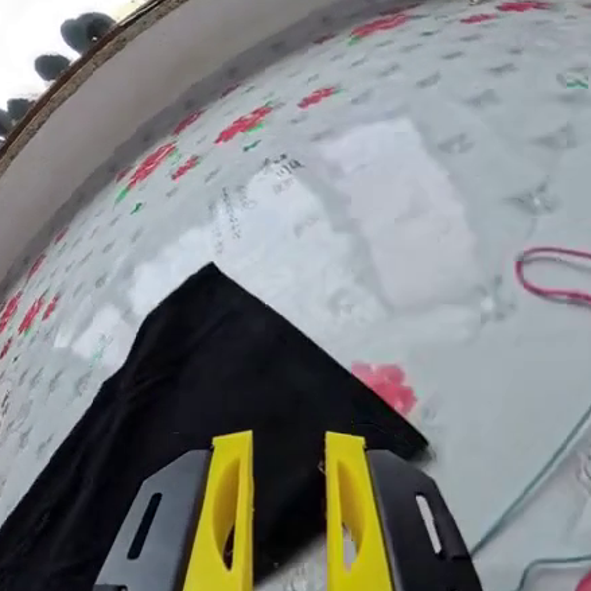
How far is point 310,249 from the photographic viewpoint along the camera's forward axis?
0.45 meters

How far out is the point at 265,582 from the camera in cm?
22.0

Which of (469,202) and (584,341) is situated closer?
(584,341)

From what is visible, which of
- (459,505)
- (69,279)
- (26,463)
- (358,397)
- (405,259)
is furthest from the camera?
(69,279)

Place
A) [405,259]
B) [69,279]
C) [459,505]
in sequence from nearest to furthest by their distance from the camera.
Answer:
1. [459,505]
2. [405,259]
3. [69,279]

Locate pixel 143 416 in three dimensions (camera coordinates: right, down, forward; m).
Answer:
(-0.176, 0.131, 0.399)

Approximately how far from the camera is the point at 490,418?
232 millimetres

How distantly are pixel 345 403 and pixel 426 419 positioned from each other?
0.07 meters

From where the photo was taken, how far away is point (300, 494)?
0.822 ft

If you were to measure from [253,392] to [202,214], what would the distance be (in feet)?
1.43

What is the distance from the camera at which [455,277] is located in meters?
0.33

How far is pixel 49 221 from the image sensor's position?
1608 mm

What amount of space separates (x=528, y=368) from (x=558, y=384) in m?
0.02

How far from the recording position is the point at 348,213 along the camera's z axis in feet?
1.52

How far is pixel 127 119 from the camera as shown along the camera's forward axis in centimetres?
149.1

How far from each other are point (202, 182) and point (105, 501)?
2.139 ft

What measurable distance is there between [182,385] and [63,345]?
47.5 cm

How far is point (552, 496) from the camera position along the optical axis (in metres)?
0.18

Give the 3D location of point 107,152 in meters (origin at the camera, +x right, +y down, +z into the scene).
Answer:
(-0.775, -0.677, 1.550)

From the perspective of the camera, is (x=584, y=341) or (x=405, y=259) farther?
(x=405, y=259)

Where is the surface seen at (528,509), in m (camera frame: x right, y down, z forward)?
(0.147, 0.114, 0.181)

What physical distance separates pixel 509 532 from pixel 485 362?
0.12m

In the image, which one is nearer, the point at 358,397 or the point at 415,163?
the point at 358,397
